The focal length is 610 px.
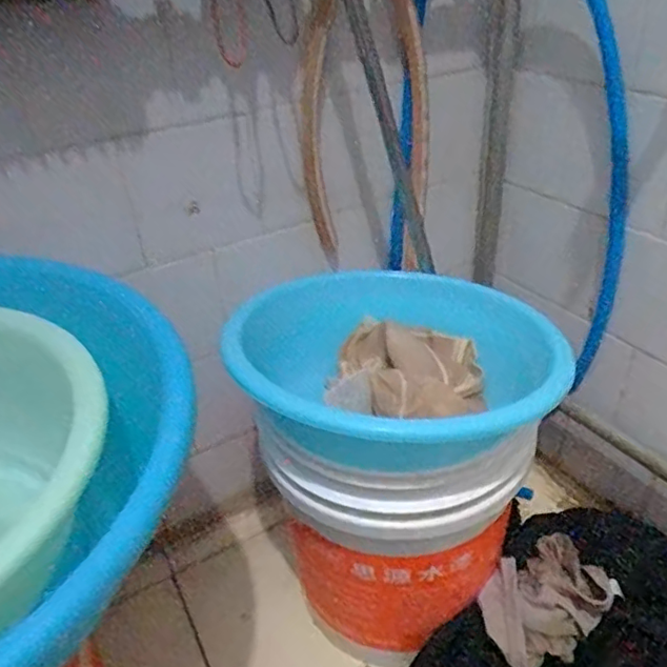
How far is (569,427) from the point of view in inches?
36.14

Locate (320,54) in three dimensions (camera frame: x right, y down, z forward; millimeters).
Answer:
(-15, -313, 681)

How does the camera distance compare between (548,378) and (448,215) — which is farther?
(448,215)

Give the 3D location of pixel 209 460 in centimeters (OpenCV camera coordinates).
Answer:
(-18.0, 18.5, 88.6)

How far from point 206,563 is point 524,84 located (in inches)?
30.71

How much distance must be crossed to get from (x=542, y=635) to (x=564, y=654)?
0.036m

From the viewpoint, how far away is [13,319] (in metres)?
0.536

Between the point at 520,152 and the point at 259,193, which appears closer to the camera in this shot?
the point at 259,193

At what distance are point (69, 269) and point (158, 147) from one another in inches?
6.15

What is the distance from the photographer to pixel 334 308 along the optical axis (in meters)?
0.737

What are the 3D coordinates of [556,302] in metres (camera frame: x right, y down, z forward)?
(0.312, -0.044, 0.853)

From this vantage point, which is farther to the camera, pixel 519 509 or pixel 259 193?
pixel 519 509

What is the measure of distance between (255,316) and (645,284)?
45.7cm

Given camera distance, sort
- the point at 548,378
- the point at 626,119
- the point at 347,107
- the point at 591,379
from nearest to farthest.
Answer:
the point at 548,378 < the point at 626,119 < the point at 347,107 < the point at 591,379

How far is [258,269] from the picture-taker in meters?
0.781

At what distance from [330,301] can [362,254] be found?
0.145 metres

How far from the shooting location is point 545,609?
666 millimetres

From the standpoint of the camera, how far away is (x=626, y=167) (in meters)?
0.674

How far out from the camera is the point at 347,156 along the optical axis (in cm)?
77.0

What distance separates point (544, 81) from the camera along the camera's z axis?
740 mm

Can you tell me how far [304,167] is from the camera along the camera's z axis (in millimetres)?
744

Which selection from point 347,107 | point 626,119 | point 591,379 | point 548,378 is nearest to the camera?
point 548,378

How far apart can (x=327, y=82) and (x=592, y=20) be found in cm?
29.2
